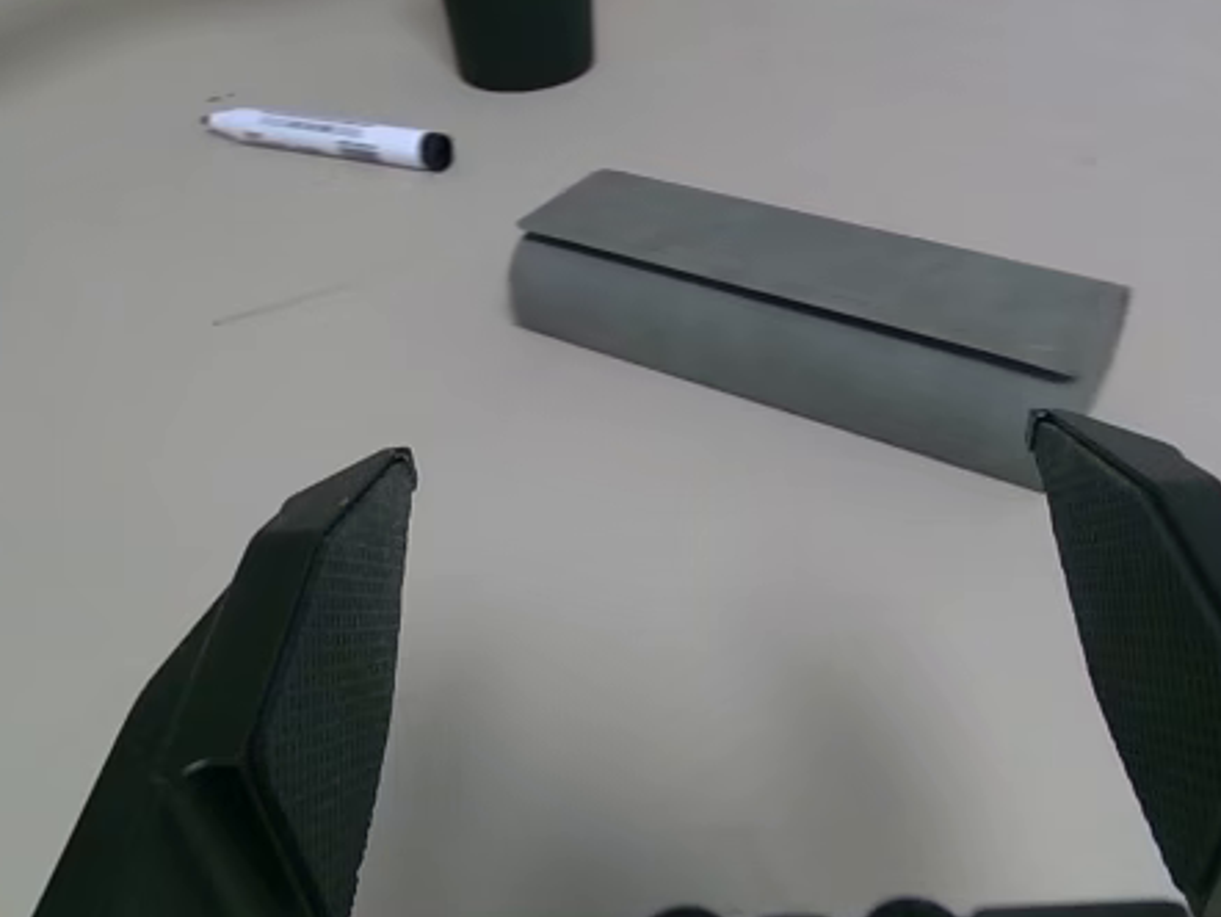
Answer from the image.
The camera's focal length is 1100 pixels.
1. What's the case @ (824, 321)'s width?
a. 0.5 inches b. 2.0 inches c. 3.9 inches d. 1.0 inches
b
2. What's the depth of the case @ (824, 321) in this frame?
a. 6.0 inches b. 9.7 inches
b
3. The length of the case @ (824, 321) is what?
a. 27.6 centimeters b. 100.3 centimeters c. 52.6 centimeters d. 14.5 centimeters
d
